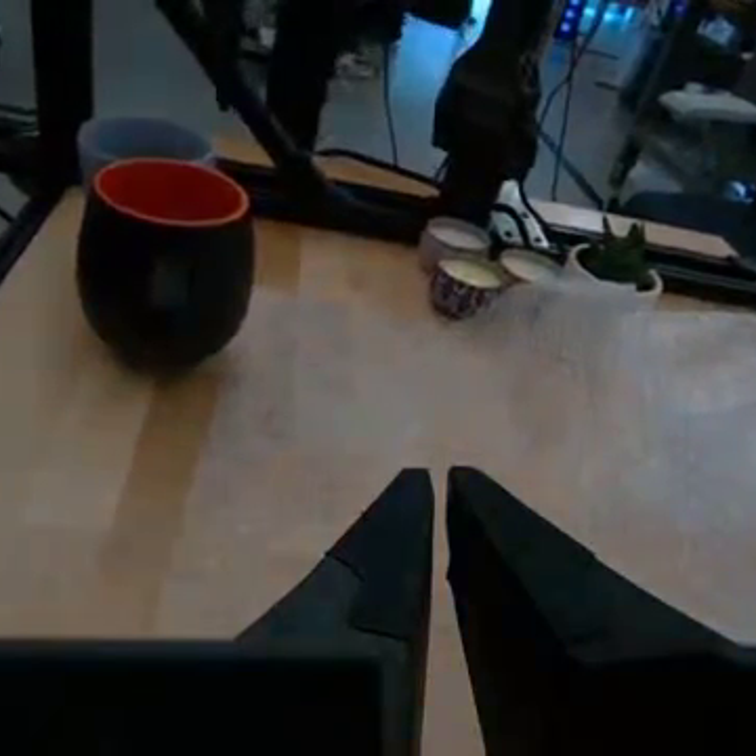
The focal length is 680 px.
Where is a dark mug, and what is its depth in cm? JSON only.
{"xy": [164, 234], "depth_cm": 37.7}
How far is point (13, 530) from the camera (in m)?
0.324
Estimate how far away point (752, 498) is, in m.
0.485
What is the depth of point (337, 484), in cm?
40.0
